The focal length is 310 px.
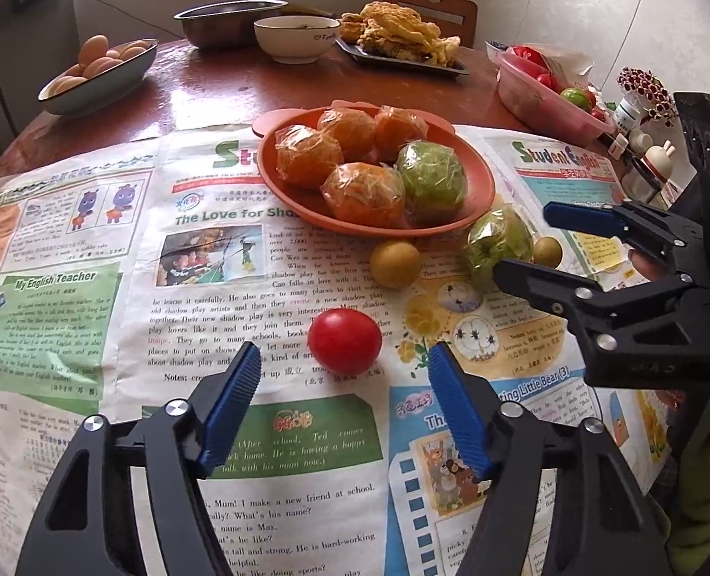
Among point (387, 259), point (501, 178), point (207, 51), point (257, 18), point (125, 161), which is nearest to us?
point (387, 259)

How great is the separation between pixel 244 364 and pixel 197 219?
0.355 feet

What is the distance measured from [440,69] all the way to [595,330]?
0.425m

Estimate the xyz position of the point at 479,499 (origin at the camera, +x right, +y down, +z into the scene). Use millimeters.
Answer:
(59, 100, 111)

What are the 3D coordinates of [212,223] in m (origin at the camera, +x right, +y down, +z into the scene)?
(-0.082, -0.037, 0.163)

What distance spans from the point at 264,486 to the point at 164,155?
8.98 inches

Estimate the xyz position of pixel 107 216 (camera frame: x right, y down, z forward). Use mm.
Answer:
(-167, -47, 154)

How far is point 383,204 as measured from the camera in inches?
5.92

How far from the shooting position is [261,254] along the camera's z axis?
158 millimetres

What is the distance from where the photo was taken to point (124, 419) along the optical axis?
4.00 inches

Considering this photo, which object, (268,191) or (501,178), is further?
(501,178)

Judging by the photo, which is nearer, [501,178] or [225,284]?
[225,284]

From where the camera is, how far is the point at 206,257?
0.153 meters

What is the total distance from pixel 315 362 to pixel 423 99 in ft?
1.052

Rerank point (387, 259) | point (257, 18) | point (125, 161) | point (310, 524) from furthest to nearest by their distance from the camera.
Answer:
point (257, 18), point (125, 161), point (387, 259), point (310, 524)

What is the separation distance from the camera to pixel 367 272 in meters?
0.165

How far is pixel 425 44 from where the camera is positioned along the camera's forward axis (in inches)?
13.37

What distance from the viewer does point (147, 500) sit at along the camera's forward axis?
86 millimetres

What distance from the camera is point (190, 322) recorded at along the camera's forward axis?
133 millimetres

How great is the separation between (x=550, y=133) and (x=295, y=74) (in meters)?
0.340

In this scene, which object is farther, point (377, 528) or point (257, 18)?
point (257, 18)

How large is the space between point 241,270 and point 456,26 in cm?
131.5

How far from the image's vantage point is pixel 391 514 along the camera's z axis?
0.105m
